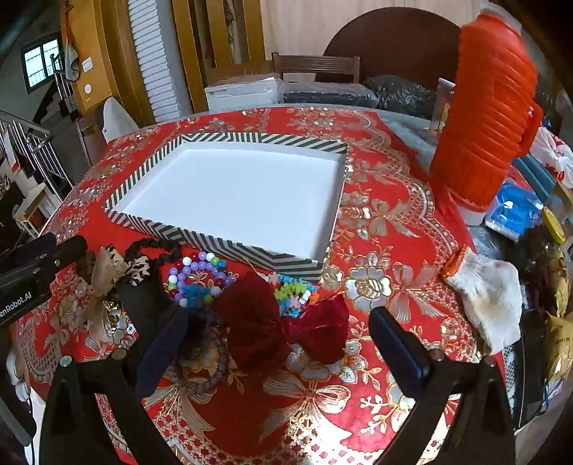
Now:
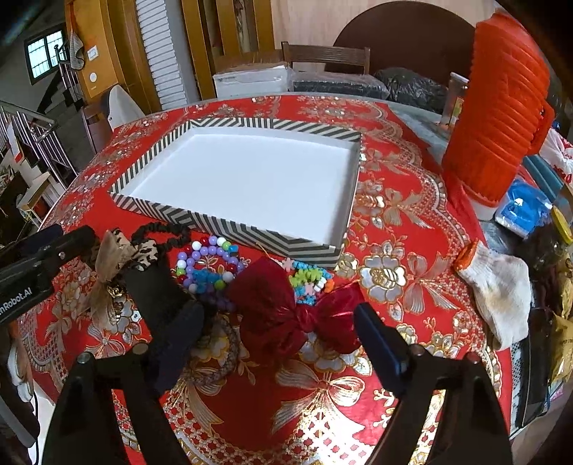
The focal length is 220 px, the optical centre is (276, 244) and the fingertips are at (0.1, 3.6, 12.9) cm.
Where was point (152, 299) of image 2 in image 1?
[145, 313]
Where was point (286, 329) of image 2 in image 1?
[271, 341]
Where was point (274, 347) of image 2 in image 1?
[261, 358]
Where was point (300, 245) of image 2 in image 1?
[284, 260]
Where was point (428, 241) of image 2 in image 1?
[415, 250]
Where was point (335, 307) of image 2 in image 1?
[320, 319]
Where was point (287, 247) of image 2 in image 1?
[272, 262]
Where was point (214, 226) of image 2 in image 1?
[203, 243]
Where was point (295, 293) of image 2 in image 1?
[280, 306]
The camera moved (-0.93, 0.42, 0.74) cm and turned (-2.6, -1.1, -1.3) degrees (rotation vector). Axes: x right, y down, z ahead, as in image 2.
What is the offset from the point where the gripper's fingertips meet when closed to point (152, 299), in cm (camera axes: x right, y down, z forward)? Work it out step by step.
Same point in image 1: (145, 313)
Lens distortion: too large to triangulate
Estimated depth ≈ 15.9 cm
Right of the camera ≈ -10.4 cm
Down from the camera ≈ 4.6 cm
From the fingertips = (right, down, depth) − fingertips = (-10.4, 4.6, 15.9) − (0.1, 3.6, 12.9) = (-10.5, 1.0, 3.0) cm
Would closing now pinch that exact spot? no
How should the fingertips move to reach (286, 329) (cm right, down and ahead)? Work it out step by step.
Same point in image 1: (271, 341)
Lens distortion: too large to triangulate
Estimated depth ≈ 14.4 cm
Right of the camera ≈ 0.7 cm
Down from the camera ≈ 5.9 cm
From the fingertips = (right, down, depth) − fingertips = (0.7, 5.9, 14.4) − (0.1, 3.6, 12.9) = (0.6, 2.3, 1.5) cm
Would closing now pinch that exact spot? no
